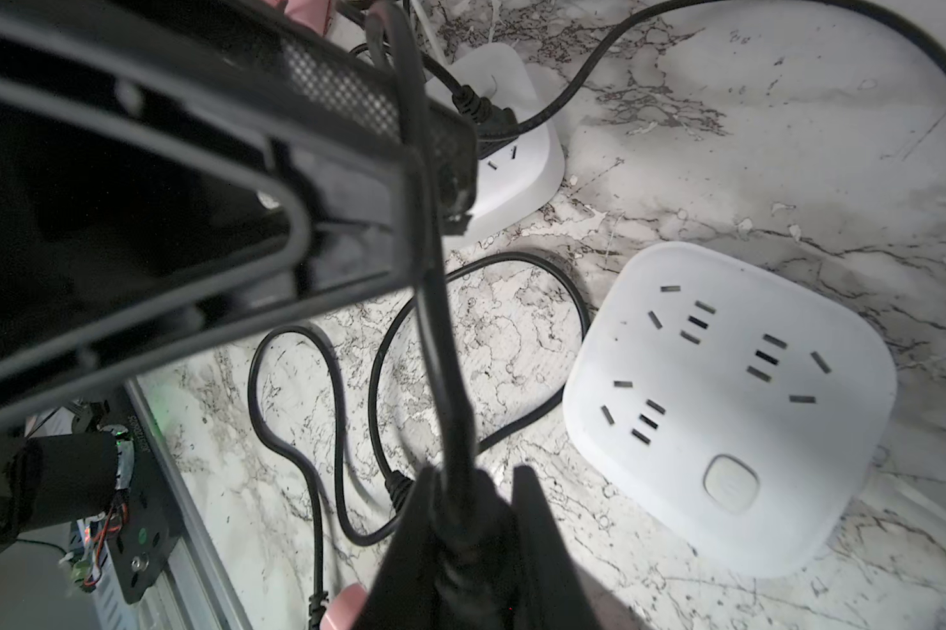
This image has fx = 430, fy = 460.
Moving straight along its axis, the tool tip reaches the level of the white socket block at (730, 386) after 6.2 cm.
The side offset from the fingertips to the white socket block at (730, 386) works out to 9.3 cm to the right.
